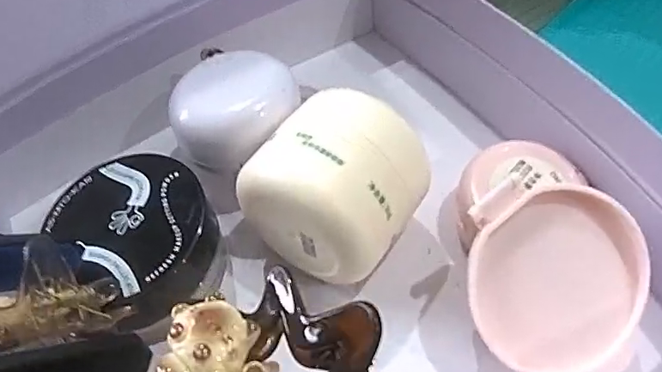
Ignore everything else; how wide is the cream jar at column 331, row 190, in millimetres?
Approx. 63 millimetres.
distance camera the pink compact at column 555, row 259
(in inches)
Approx. 5.9 inches.
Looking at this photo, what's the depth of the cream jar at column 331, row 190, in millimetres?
Approx. 157 millimetres.
